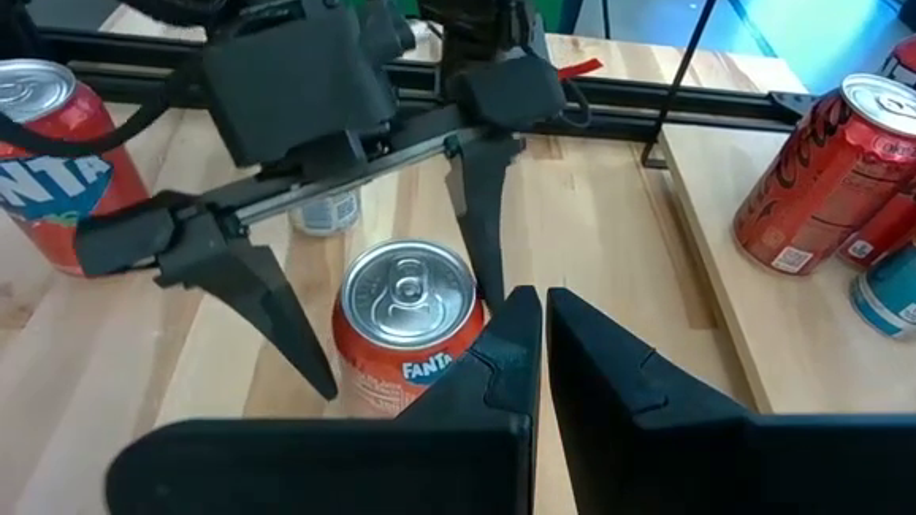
| the red cola can at <864, 141> width, estimated | 2.5 in |
